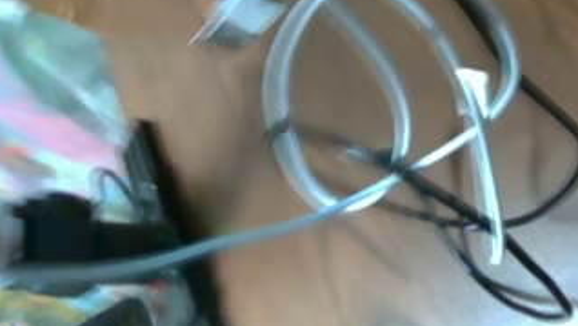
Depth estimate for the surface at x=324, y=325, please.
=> 0.466 m
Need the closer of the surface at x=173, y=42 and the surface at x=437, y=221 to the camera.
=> The surface at x=437, y=221
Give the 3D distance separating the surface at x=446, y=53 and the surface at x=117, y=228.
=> 0.381 m
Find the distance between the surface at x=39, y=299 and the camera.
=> 0.562 m
